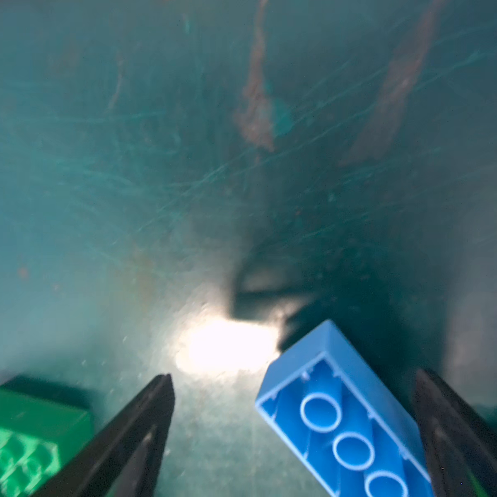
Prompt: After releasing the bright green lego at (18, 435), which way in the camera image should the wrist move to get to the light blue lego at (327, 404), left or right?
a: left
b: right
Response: b

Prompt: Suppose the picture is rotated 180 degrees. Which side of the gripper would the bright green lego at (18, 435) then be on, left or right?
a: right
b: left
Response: a

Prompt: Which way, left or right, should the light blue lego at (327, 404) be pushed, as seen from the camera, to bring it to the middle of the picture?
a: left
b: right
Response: a

